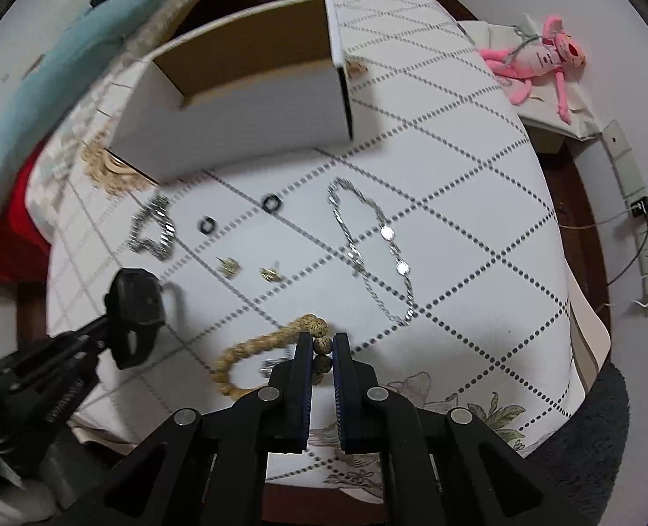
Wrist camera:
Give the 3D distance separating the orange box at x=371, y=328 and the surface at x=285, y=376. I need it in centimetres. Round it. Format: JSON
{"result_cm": null}

